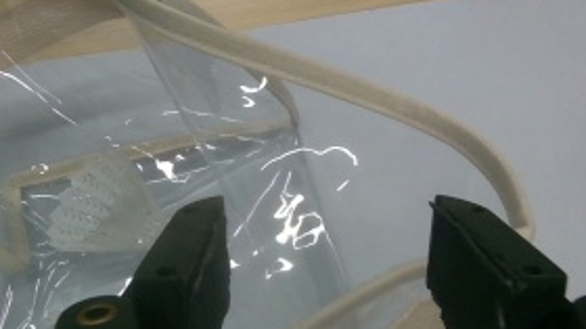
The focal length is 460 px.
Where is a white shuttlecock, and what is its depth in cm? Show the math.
Location: (107, 218)
Opposite edges: (59, 203), (155, 203)
Apparent span = 155 - 59 = 96 px
Real span ≈ 5.7 cm
Depth = focal length · real span / apparent span = 460 · 5.7 / 96 = 27.3 cm
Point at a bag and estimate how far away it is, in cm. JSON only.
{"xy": [51, 137], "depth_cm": 31.1}
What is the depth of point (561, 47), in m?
0.445
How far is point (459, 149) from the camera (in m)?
0.183
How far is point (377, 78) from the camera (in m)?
0.386
